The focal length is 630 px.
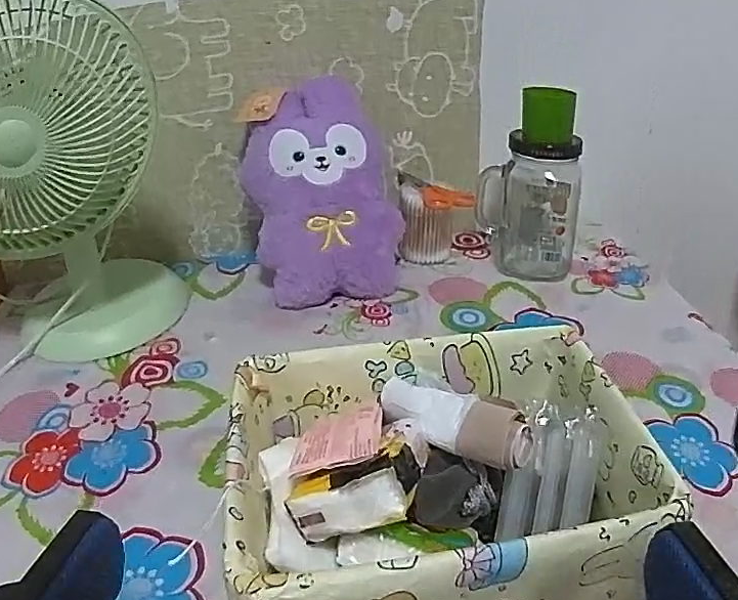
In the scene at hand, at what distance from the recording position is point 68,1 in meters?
0.365

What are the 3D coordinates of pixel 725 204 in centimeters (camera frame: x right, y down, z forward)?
(49.8, -14.1, 77.7)

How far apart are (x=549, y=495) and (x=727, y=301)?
2.456 ft

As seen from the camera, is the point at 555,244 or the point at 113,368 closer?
the point at 113,368

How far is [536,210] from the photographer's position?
585mm

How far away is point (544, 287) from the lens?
602mm

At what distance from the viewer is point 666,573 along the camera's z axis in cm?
9.5

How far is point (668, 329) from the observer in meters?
0.533

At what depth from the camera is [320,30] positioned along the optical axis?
600 mm

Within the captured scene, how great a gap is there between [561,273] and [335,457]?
0.414 meters

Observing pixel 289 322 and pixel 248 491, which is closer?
pixel 248 491

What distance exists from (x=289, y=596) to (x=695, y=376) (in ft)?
1.307

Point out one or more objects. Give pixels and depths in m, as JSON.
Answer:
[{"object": "purple plush bunny", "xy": [319, 196], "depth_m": 0.562}, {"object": "mint-green desk fan", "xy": [20, 124], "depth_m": 0.373}]

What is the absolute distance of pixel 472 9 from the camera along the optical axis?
2.014 ft

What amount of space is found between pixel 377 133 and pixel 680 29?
1.343ft

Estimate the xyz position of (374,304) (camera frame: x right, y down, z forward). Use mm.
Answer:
(5, 4, 582)

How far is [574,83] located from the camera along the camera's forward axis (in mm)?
670
